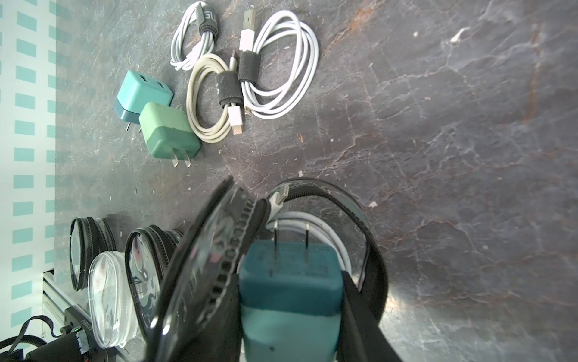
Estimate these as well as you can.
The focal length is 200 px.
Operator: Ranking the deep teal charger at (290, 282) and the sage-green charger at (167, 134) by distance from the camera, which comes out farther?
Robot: The sage-green charger
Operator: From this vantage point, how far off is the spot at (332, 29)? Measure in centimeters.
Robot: 14.0 cm
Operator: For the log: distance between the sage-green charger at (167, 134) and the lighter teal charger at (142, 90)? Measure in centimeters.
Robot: 6.8 cm
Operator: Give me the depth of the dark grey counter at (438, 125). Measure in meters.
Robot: 0.110 m
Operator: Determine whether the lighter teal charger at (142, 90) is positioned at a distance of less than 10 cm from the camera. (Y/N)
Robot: N
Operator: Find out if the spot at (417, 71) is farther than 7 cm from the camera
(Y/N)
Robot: Y
